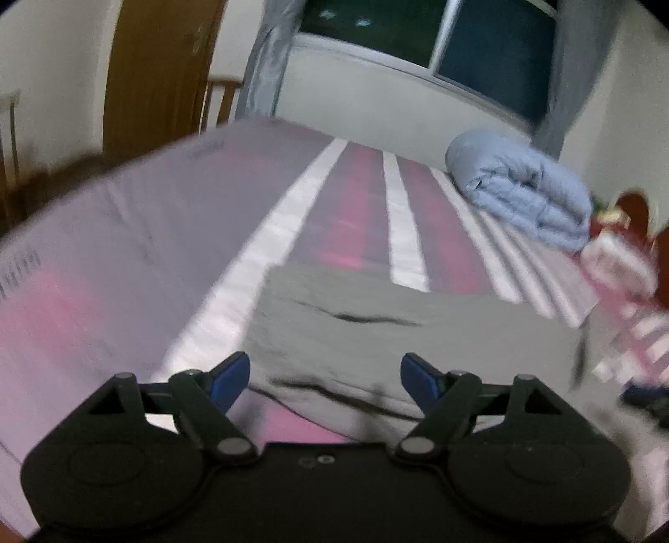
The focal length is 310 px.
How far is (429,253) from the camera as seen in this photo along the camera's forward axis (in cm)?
50.9

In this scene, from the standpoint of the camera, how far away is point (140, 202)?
40.5cm

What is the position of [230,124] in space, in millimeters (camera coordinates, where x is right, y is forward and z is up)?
(-325, 907, 535)

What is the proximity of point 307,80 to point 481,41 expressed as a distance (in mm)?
1056

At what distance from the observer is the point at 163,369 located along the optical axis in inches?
8.65

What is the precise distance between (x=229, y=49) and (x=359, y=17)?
0.742 m

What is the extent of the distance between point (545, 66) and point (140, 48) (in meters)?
2.495

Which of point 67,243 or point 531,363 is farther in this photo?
point 531,363

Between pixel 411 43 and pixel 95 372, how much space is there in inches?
74.99

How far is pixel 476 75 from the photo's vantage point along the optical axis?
4.411ft

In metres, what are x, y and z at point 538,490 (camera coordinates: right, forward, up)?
(0.039, 0.038, -0.038)

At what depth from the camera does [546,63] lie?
3.890 feet

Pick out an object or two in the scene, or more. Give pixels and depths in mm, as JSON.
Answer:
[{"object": "grey pants", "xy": [397, 326], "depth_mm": 336}, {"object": "striped bed", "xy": [126, 259], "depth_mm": 304}, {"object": "folded light-blue duvet", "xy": [523, 201], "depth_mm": 826}]

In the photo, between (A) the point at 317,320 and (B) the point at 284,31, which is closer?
(A) the point at 317,320

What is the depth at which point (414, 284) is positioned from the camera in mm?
420

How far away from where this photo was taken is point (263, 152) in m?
0.736

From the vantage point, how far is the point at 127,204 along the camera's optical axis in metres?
0.391

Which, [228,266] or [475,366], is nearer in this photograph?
[475,366]
